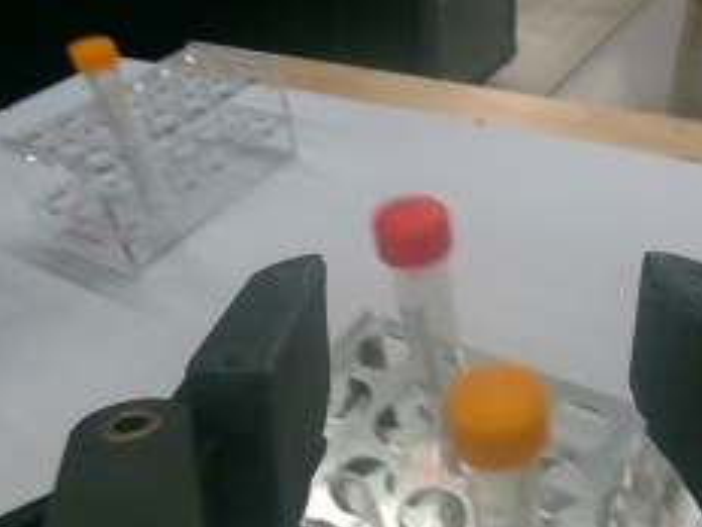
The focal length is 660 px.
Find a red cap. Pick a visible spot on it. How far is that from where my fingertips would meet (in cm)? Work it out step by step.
Where the fingertips would meet: pixel (487, 350), depth ≈ 11.2 cm
Red cap: pixel (410, 219), depth ≈ 17.4 cm
Ahead = object depth - fingertip depth = 17.4 - 11.2 = 6.2 cm
Right of the fingertips ≈ -1.5 cm
Down from the fingertips ≈ -3.1 cm
Straight-line distance = sqrt(ahead^2 + right^2 + down^2) = sqrt(6.2^2 + (-1.5)^2 + (-3.1)^2) = 7.1 cm
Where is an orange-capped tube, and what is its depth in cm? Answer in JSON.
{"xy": [494, 404], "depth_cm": 13.0}
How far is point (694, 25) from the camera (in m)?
1.464
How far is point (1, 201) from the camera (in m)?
0.460
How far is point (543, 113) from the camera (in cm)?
55.4
